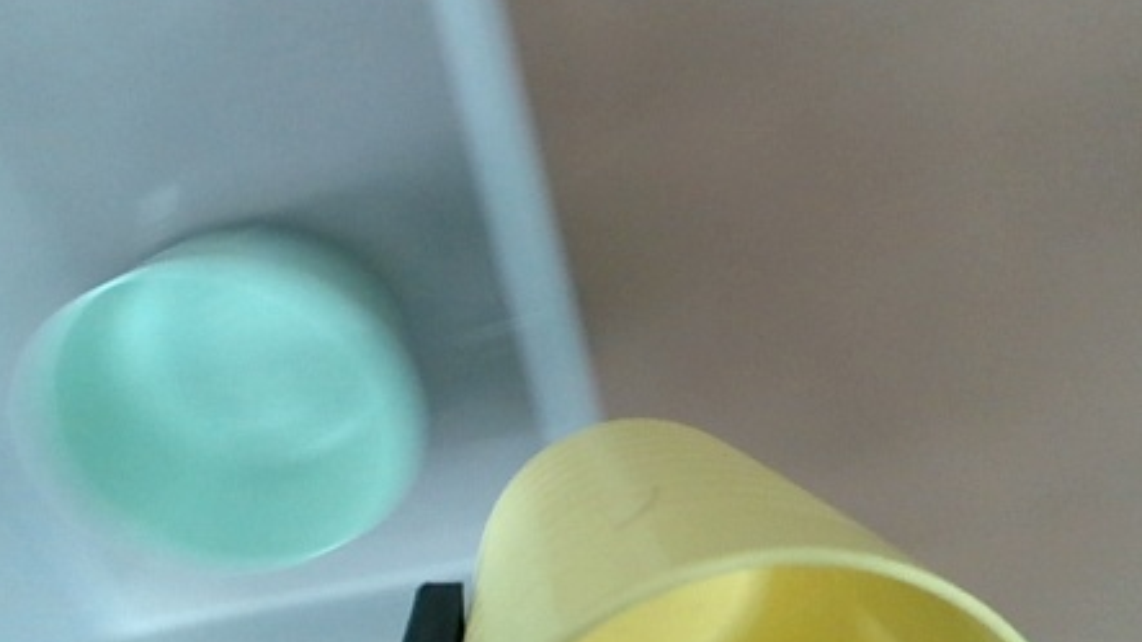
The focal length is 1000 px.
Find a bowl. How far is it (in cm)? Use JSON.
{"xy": [215, 398], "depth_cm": 37.0}
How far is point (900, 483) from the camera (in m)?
0.40
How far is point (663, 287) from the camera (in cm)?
35.3
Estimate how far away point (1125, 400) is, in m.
0.38
